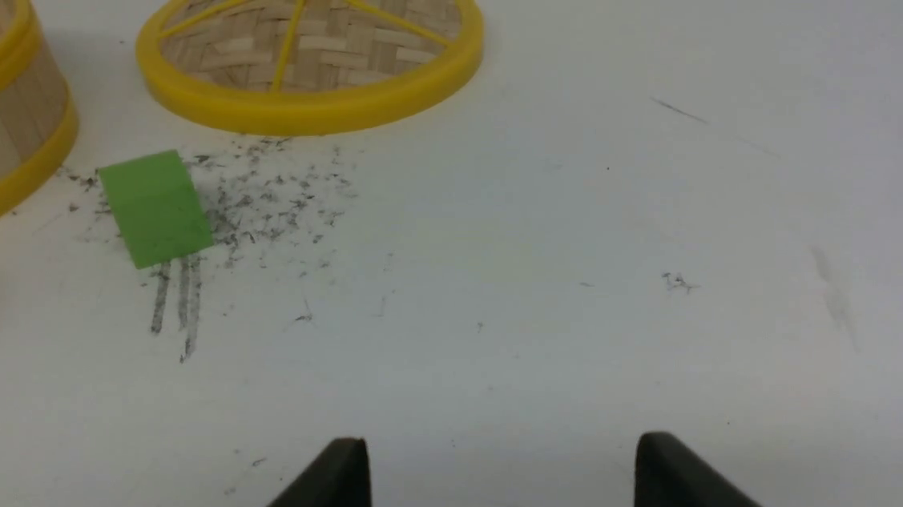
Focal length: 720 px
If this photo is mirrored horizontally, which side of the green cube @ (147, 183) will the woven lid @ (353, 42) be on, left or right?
left
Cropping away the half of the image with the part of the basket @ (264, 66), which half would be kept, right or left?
right
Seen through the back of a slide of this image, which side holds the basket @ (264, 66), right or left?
right
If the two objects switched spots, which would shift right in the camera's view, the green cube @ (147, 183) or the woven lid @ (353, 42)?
the green cube
